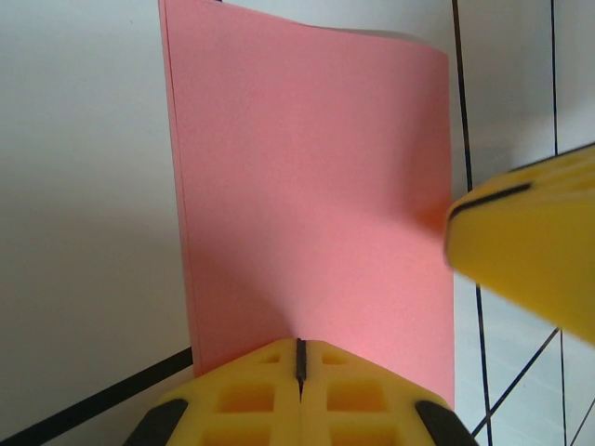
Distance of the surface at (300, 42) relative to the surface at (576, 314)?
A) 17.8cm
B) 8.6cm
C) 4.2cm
B) 8.6cm
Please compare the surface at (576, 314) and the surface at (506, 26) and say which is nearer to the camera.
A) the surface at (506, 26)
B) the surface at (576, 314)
B) the surface at (576, 314)
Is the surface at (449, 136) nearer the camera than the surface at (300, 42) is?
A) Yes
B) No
B) No
